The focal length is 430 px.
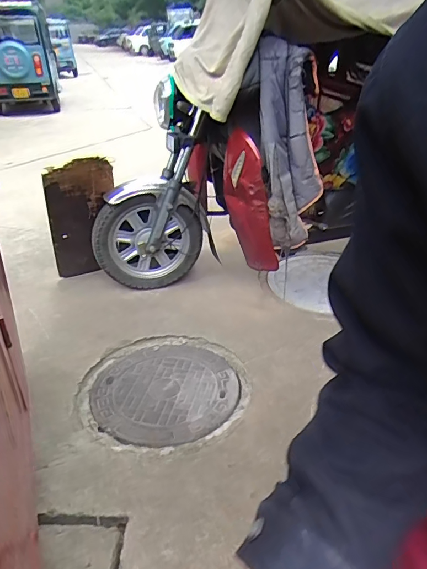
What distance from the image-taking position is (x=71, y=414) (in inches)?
66.84

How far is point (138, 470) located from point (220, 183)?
6.434ft

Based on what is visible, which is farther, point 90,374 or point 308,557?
point 90,374

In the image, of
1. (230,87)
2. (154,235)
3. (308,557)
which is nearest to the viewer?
(308,557)

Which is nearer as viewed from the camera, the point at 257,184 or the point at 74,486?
the point at 74,486

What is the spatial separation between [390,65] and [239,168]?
72.76 inches

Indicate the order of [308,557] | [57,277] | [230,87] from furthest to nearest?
[57,277], [230,87], [308,557]

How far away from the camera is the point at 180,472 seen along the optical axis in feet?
4.676

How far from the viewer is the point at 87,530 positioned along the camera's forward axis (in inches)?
49.22

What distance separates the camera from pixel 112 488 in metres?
1.377

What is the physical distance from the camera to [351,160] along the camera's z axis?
7.764 ft

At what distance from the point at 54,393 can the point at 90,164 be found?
3.755 ft

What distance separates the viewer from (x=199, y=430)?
158.5cm

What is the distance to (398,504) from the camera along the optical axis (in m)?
0.328

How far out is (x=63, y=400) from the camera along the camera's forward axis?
69.86 inches

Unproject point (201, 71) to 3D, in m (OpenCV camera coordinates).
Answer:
(-0.059, -1.011, 2.056)

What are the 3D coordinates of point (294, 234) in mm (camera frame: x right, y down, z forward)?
(392, -242, 2101)

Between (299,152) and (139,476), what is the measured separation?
149.0 cm

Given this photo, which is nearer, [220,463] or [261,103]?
[220,463]

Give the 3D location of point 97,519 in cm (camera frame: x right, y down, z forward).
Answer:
(-34.5, 70.0, 129.3)

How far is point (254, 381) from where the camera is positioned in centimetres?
185.4

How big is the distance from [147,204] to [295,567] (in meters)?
2.198

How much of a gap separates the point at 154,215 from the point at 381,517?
2.184 meters
